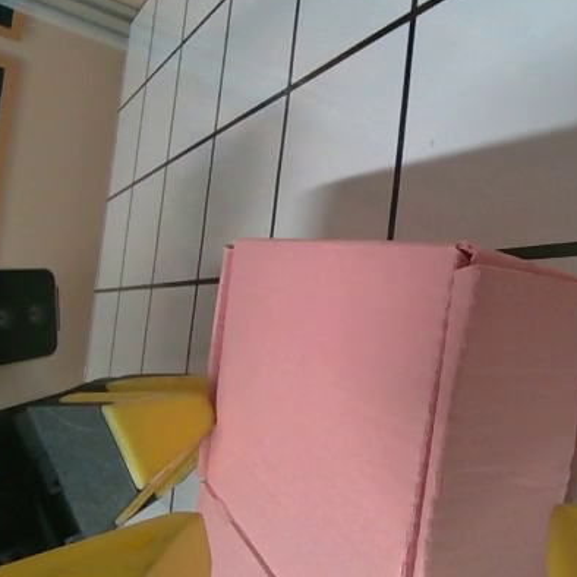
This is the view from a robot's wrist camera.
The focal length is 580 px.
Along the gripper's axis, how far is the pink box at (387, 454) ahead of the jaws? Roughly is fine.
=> Around 3 centimeters.
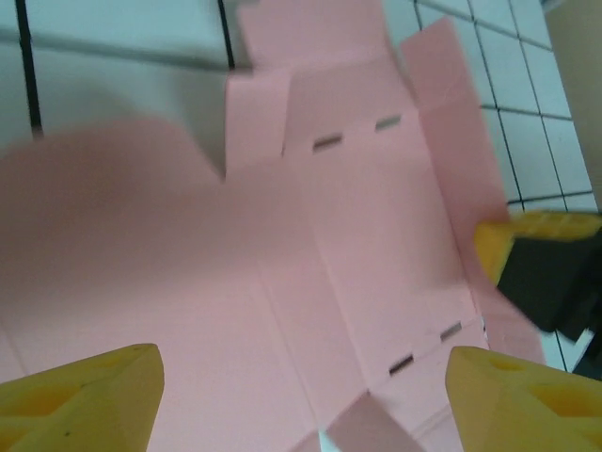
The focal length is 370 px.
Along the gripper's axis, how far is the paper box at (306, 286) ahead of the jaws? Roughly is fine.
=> Around 10 centimeters.
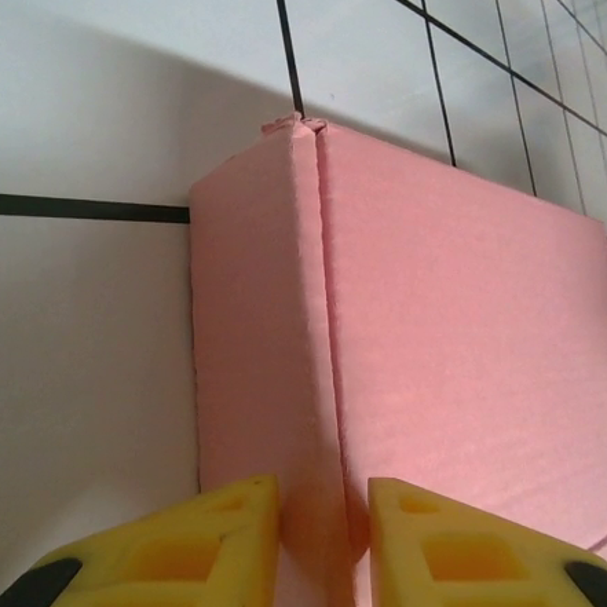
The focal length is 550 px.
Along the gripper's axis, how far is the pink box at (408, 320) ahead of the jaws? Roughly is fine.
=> Around 3 centimeters.
